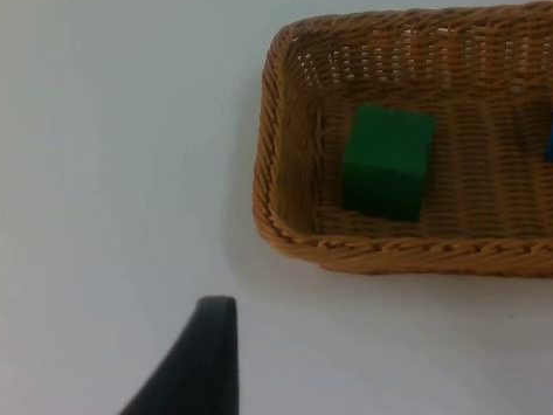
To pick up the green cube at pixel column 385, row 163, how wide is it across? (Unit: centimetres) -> About 4.8 cm across.
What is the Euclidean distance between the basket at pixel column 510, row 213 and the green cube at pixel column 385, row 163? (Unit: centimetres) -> I'd say 9.4 cm.
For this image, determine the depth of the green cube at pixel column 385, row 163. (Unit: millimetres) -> The camera is 418 mm from the green cube at pixel column 385, row 163.
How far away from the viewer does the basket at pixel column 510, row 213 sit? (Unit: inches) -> About 17.7 in.
